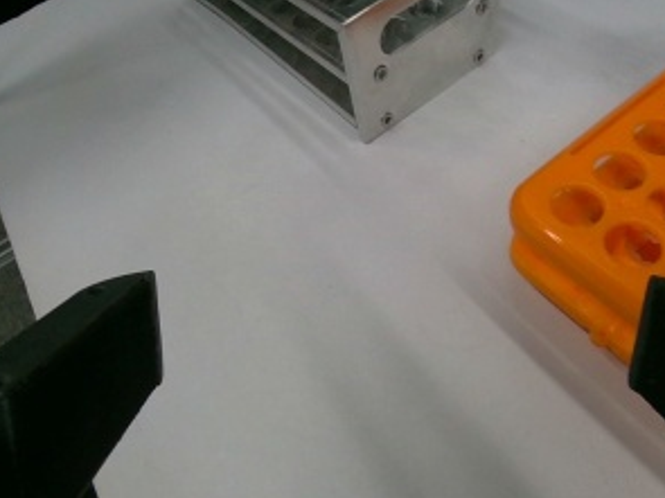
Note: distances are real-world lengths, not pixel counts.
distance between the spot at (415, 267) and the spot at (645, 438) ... 4 inches.
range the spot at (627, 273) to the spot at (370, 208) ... 5 inches.
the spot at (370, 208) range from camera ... 10 inches.
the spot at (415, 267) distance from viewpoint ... 9 inches.
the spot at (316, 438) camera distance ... 8 inches.
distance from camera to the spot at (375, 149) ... 11 inches.
